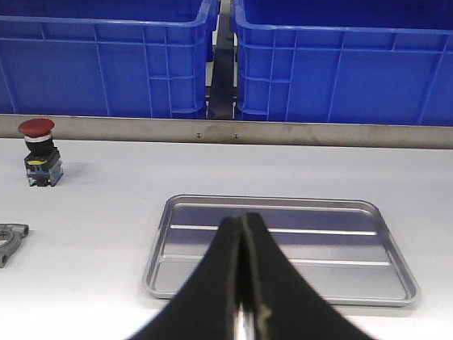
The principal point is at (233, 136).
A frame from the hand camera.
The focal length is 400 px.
Question: vector from the fingertips to the red button, camera axes (x right, y down, z forward), in centimeters?
Answer: (-22.7, -4.2, 34.3)

